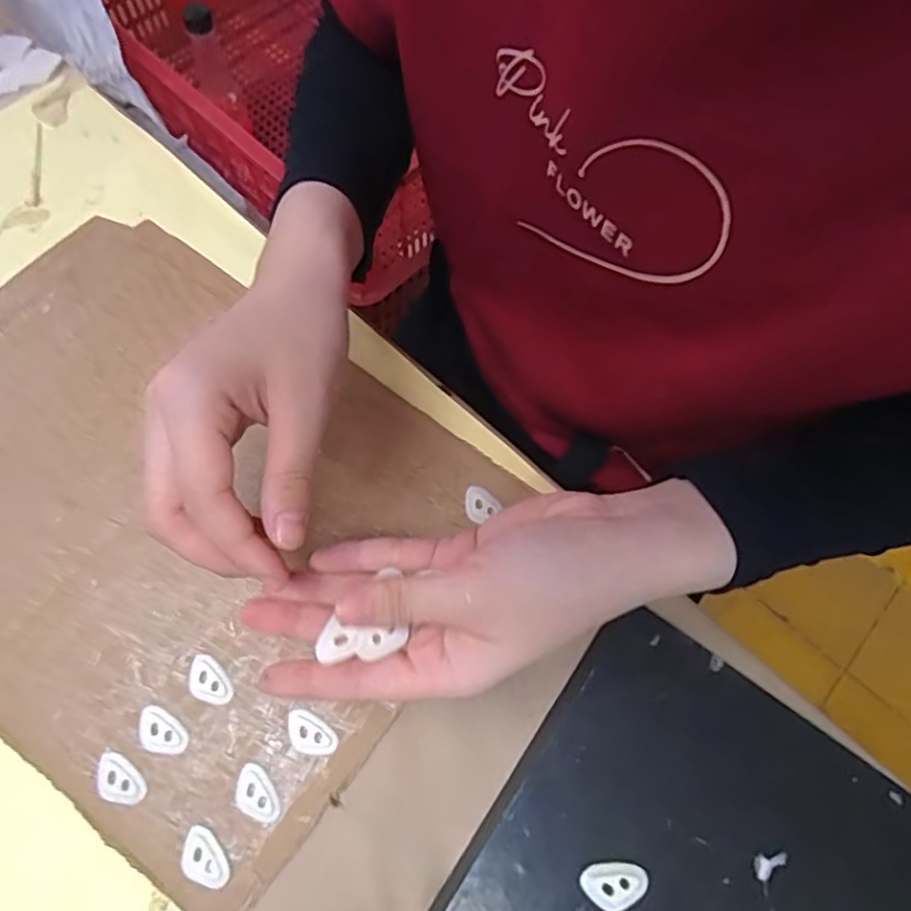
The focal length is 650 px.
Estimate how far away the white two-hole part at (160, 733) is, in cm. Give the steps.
Endpoints: (138, 732), (187, 732)
Real size ≈ 2.2 cm
Apparent size = 187 − 138 = 49 px
Depth = focal length × real size ÷ apparent size = 650 × 2.2 ÷ 49 = 29.2 cm
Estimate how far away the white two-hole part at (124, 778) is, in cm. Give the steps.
Endpoints: (119, 753), (119, 805)
Real size ≈ 2.3 cm
Apparent size = 805 − 753 = 52 px
Depth = focal length × real size ÷ apparent size = 650 × 2.3 ÷ 52 = 28.7 cm
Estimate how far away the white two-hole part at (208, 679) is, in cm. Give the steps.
Endpoints: (210, 656), (210, 704)
Real size ≈ 2.2 cm
Apparent size = 704 − 656 = 48 px
Depth = focal length × real size ÷ apparent size = 650 × 2.2 ÷ 48 = 29.8 cm
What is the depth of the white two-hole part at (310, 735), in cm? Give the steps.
Endpoints: (288, 735), (337, 735)
Real size ≈ 2.3 cm
Apparent size = 337 − 288 = 49 px
Depth = focal length × real size ÷ apparent size = 650 × 2.3 ÷ 49 = 30.5 cm
